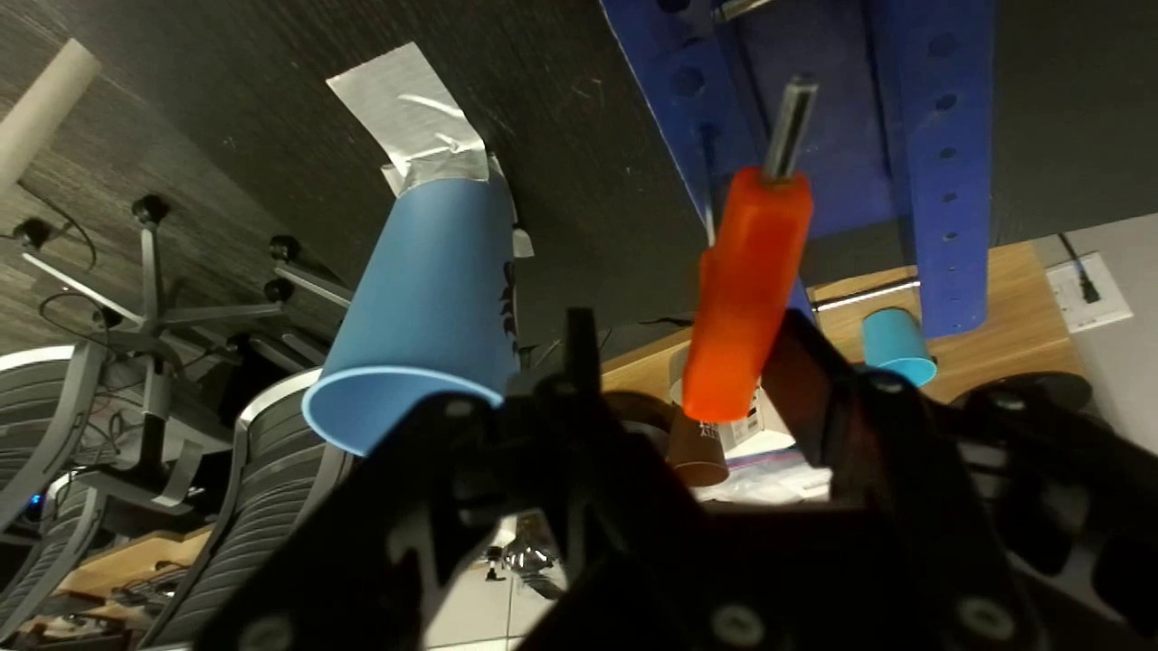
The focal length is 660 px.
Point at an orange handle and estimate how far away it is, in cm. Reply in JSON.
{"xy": [749, 268], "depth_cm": 14.2}
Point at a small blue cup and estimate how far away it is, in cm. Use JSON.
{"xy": [423, 342], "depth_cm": 24.4}
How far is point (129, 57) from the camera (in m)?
0.291
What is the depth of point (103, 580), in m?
2.137
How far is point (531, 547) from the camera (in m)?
1.378
